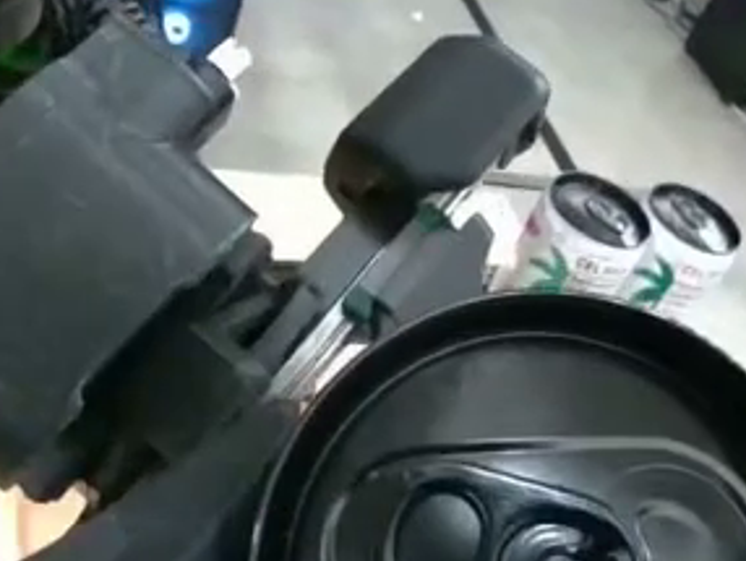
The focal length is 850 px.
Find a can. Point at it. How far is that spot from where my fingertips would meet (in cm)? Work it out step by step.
Where the fingertips would meet: pixel (538, 440), depth ≈ 10.9 cm
Can: pixel (585, 230), depth ≈ 39.9 cm
Ahead = object depth - fingertip depth = 39.9 - 10.9 = 29.0 cm
Right of the fingertips ≈ 5.0 cm
Down from the fingertips ≈ -4.9 cm
Straight-line distance = √(ahead² + right² + down²) = √(29.0² + 5.0² + (-4.9)²) = 29.8 cm
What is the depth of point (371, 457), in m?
0.088
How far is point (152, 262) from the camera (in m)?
0.115
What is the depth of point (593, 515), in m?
0.082
